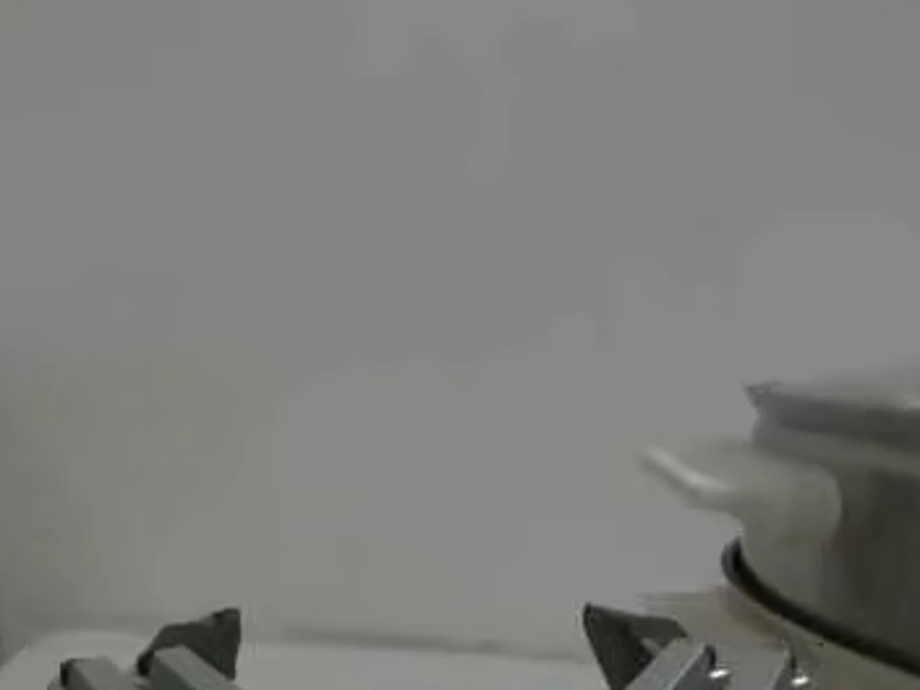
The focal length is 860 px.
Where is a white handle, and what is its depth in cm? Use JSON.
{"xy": [777, 495], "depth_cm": 27.1}
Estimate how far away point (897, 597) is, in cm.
24.4
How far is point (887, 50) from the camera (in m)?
0.59
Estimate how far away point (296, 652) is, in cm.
62.2
